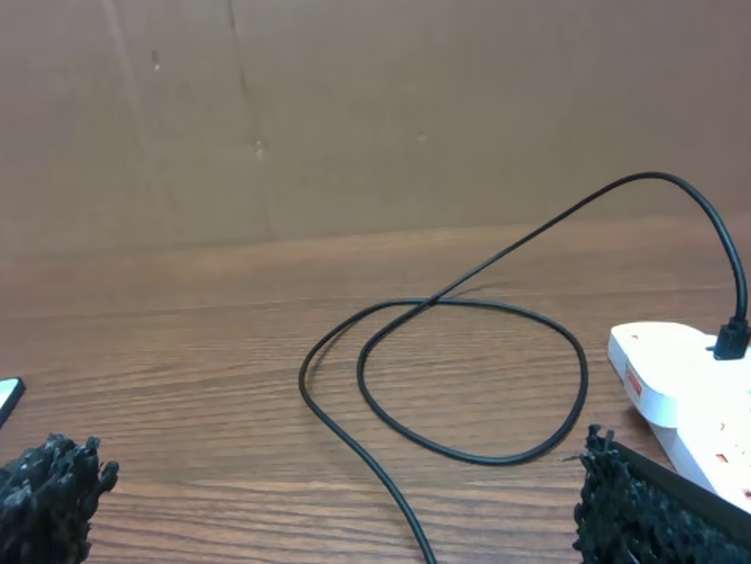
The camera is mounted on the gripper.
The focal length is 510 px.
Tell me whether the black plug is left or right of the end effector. Right
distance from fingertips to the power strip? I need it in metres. 0.275m
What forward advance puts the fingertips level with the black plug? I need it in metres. 0.168m
